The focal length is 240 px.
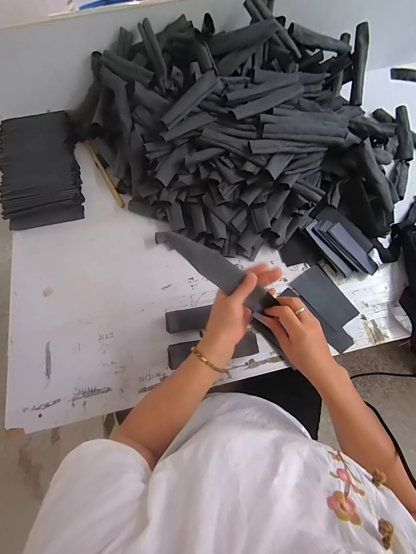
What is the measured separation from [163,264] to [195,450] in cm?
42.8

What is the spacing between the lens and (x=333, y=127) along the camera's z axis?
0.555 metres

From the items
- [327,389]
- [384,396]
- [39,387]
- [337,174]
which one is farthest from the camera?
[384,396]

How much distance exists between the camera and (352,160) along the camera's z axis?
23.04 inches

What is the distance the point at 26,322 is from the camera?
56.8cm

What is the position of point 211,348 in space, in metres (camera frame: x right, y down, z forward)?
(0.006, 0.112, 0.370)

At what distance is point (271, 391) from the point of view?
0.638 meters

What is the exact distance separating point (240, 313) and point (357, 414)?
22.0 cm

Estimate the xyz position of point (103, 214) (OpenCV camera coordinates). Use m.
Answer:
(-0.296, -0.177, 0.673)

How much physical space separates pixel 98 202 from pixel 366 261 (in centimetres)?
74.4

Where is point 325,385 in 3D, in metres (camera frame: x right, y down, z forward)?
(0.172, 0.159, 0.349)

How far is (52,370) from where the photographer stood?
0.533 meters

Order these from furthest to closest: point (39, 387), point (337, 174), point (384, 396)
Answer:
1. point (384, 396)
2. point (337, 174)
3. point (39, 387)

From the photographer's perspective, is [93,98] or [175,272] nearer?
[175,272]

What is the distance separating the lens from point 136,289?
0.589 metres

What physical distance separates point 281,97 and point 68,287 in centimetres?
70.5

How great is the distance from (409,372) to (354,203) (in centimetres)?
113.5

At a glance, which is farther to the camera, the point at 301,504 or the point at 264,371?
the point at 264,371

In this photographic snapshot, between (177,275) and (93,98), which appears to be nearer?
(177,275)

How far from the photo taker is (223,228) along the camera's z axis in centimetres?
59.9

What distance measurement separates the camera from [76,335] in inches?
22.09

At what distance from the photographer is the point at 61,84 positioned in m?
0.693

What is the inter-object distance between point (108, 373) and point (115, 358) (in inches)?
1.29
